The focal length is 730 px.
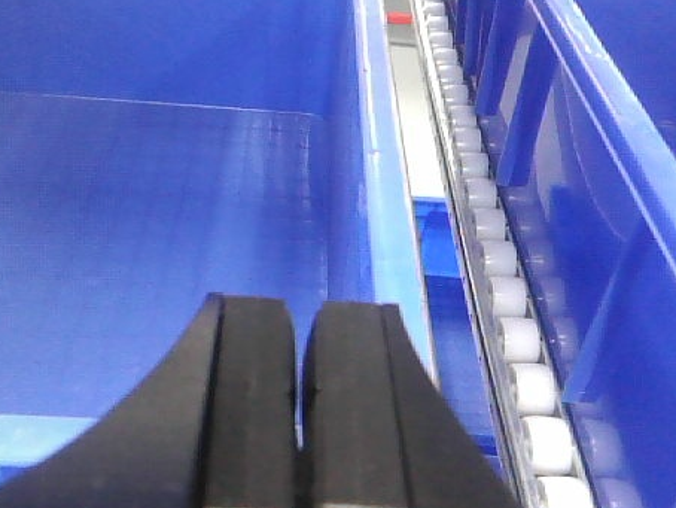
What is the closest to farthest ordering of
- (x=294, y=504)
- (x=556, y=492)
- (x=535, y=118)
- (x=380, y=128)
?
(x=294, y=504), (x=380, y=128), (x=556, y=492), (x=535, y=118)

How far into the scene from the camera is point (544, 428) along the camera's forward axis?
42.0 centimetres

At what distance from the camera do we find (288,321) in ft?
0.386

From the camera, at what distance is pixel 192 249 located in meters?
0.468

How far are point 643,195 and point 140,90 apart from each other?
1.299 ft

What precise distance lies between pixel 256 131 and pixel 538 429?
0.292m

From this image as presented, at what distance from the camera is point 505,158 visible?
54.0 cm

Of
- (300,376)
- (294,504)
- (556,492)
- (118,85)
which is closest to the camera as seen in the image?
(294,504)

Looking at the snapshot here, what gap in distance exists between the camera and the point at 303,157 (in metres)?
0.545

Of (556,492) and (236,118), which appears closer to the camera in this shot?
(556,492)

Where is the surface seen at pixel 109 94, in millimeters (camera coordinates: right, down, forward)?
(-183, -127, 569)

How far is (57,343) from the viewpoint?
1.326 ft

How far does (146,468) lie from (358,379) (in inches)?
1.41

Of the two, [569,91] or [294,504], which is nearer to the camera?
[294,504]

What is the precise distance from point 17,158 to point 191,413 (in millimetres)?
484

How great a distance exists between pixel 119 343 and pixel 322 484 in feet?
1.135

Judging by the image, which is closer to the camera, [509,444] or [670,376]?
[670,376]

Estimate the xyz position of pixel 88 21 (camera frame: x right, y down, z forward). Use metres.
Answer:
(-0.187, -0.174, 0.528)

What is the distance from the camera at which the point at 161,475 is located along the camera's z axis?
0.248ft

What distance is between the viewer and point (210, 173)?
52.3 centimetres

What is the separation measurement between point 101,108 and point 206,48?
98 millimetres

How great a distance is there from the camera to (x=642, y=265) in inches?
13.01

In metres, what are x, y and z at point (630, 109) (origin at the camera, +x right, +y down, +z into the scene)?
(0.134, -0.067, 0.345)
